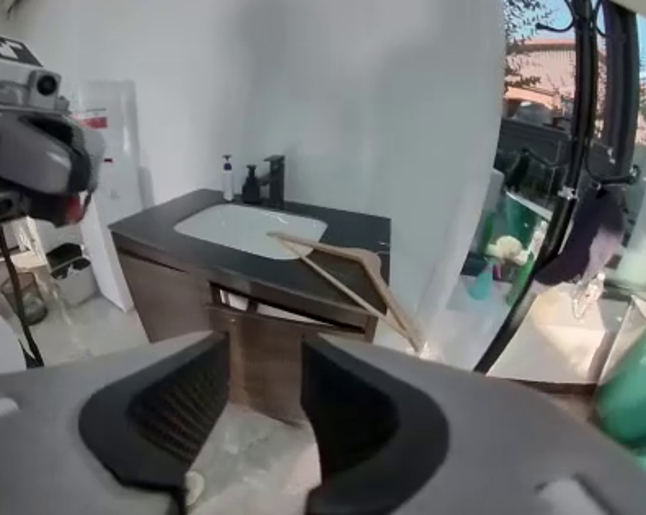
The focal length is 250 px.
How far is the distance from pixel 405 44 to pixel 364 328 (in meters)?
0.761

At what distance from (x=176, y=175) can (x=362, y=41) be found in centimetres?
94.8

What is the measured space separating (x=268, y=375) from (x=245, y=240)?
1.193 ft

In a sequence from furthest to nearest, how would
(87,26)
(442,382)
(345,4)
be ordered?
(87,26) → (345,4) → (442,382)

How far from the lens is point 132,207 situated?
1.046m

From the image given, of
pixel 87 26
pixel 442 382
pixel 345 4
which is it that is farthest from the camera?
pixel 87 26

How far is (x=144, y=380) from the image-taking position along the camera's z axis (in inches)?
2.40

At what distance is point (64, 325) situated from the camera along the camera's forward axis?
2.978ft

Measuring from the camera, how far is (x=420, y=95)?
62.9 centimetres

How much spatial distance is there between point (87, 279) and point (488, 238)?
236.5 cm

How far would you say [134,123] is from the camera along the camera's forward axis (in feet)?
2.863

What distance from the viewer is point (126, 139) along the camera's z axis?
2.874ft

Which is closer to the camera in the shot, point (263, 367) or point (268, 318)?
point (268, 318)

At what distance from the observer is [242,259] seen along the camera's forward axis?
53.1 centimetres

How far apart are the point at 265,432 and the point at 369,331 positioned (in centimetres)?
62.0

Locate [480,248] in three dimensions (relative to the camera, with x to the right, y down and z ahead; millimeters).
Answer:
(920, -24, 1393)

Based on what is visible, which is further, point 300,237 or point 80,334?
point 80,334

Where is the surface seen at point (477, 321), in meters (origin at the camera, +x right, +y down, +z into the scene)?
(0.620, 0.270, 0.965)

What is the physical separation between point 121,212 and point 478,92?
1.582 metres

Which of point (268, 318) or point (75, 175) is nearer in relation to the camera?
point (75, 175)

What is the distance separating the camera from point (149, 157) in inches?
37.37

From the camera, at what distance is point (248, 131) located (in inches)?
31.20

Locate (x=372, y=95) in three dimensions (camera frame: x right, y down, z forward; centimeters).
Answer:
(17.3, -47.9, 65.6)
